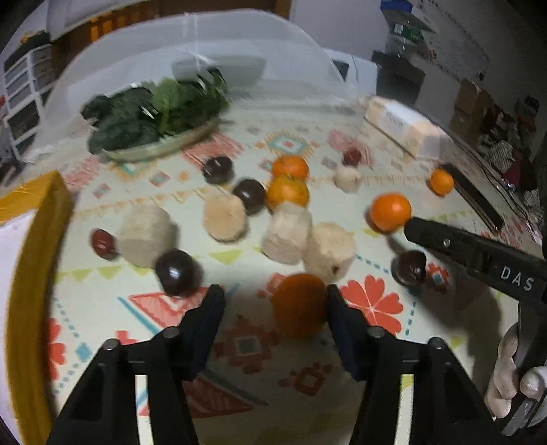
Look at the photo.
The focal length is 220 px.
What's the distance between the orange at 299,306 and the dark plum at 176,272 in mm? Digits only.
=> 67
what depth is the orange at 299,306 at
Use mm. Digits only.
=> 97
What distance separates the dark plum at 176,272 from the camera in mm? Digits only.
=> 108
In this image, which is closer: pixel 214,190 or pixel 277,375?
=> pixel 277,375
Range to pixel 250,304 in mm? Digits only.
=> 124
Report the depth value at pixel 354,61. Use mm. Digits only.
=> 719
